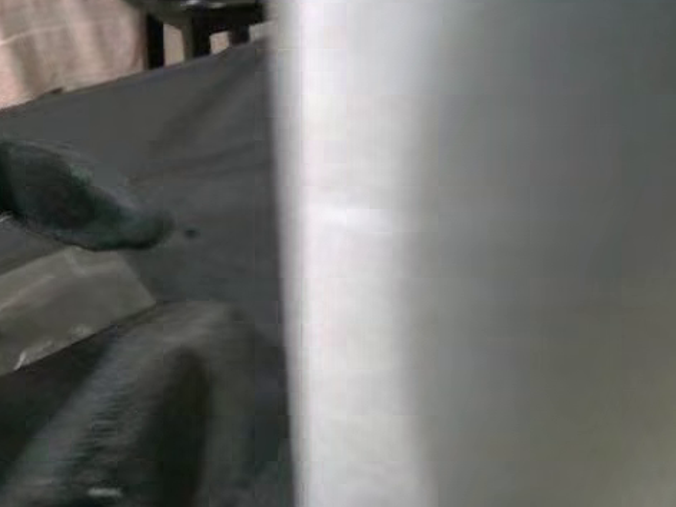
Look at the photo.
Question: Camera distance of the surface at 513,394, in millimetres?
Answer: The camera is 69mm from the surface at 513,394.

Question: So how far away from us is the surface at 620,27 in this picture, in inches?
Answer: I'd estimate 2.3in.

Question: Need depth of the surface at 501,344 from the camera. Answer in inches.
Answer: I'd estimate 2.7in.

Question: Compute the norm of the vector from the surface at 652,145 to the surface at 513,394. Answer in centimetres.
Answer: 3.2cm

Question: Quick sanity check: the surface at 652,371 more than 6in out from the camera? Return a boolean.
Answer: false

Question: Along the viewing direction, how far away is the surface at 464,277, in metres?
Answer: 0.068m.

